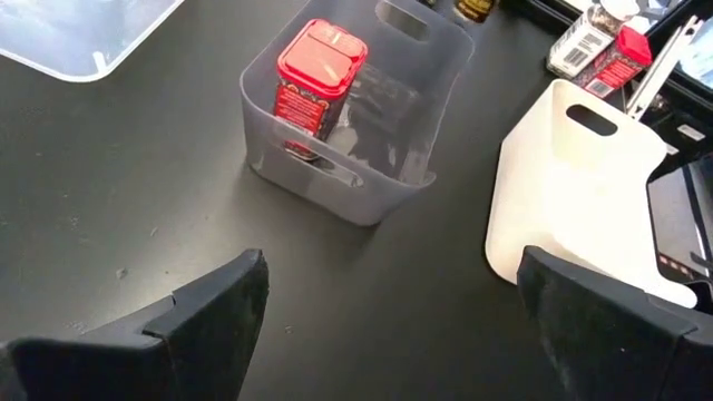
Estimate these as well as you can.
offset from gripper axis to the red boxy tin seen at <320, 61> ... left by 4 cm, up by 6 cm
